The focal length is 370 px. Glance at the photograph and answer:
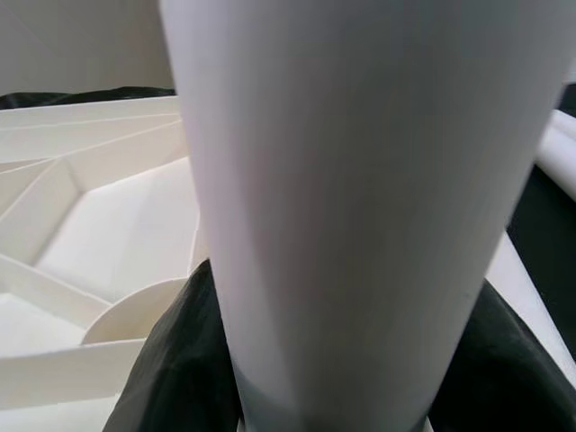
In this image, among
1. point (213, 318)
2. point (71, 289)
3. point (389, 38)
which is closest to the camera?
point (389, 38)

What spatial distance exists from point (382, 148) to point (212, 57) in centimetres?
2.4

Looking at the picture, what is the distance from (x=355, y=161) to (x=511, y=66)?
2.1 cm

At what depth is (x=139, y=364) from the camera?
2.37 inches

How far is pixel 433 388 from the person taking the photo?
0.060 meters

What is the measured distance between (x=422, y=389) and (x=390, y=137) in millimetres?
42

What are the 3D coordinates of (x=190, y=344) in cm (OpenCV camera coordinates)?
(-1.6, 2.2, 5.8)

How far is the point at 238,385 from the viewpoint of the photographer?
0.063 metres

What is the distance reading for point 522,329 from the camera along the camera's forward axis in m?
0.063

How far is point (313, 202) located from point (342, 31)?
0.021m

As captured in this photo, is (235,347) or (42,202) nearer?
(235,347)

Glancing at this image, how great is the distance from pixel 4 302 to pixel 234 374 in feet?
0.585

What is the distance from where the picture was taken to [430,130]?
4.4cm

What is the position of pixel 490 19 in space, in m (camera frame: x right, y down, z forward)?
(0.021, -0.020, 0.038)

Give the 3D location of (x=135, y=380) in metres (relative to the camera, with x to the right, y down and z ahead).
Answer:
(-0.025, 0.028, 0.058)

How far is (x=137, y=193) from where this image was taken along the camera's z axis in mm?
252

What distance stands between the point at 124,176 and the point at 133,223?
0.065 m

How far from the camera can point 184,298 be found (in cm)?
6.7

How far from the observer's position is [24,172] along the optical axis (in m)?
0.241

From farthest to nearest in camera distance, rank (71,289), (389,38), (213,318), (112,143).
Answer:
(112,143) → (71,289) → (213,318) → (389,38)

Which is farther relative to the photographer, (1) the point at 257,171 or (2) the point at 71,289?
(2) the point at 71,289

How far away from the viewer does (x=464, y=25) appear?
0.039 metres

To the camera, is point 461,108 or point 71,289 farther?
point 71,289
